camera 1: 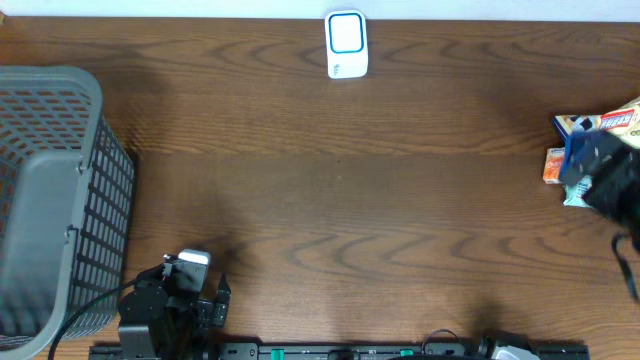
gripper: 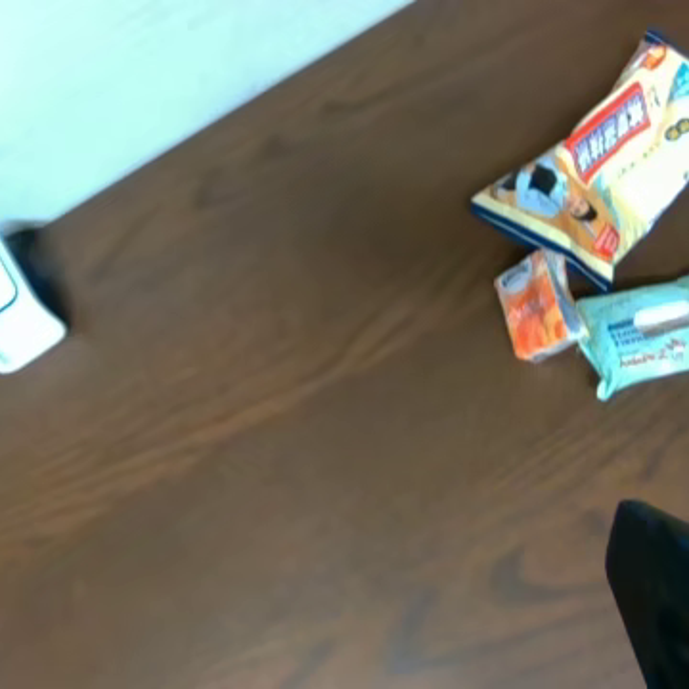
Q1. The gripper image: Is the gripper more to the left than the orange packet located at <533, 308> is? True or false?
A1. true

